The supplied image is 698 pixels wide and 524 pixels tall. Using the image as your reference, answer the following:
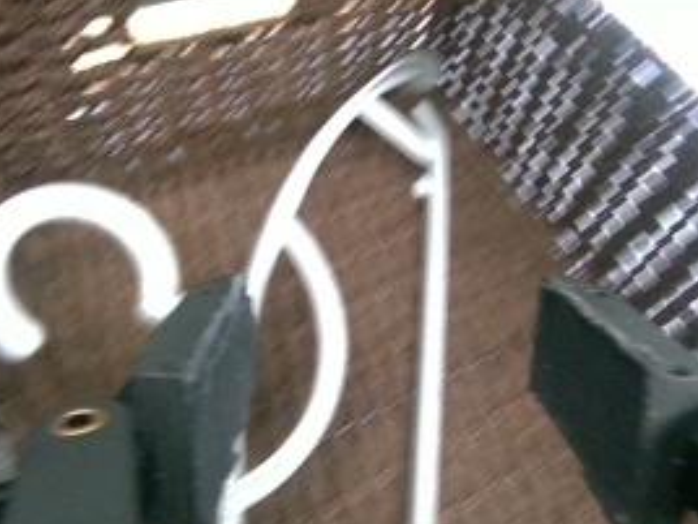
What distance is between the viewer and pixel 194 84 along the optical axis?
0.30m

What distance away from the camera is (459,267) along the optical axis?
0.999 feet

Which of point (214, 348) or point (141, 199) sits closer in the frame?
point (214, 348)

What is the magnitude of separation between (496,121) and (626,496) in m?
0.28

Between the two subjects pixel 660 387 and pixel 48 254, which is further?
pixel 48 254

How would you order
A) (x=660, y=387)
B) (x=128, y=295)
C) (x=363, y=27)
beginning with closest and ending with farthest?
(x=660, y=387)
(x=128, y=295)
(x=363, y=27)

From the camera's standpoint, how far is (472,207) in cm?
32.3

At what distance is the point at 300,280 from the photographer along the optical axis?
292 mm

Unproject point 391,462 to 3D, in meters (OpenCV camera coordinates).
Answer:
(0.019, 0.091, 0.253)

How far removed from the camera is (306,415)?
25.8 centimetres

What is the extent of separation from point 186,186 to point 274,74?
8.0 cm

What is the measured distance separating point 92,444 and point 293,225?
0.25 metres

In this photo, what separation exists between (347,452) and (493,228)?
0.485 feet

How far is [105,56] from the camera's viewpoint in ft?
0.87

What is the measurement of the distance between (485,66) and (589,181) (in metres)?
0.09

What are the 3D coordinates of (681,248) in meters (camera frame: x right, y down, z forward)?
(0.143, -0.006, 0.244)

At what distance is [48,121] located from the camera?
275 mm

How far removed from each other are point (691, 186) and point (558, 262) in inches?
3.54

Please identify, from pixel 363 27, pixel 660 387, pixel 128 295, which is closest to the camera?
pixel 660 387

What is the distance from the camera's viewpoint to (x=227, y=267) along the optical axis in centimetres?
28.9

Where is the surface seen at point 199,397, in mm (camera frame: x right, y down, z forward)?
(-19, 17, 70)

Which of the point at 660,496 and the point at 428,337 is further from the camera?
the point at 428,337

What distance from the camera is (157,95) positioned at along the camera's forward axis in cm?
29.3
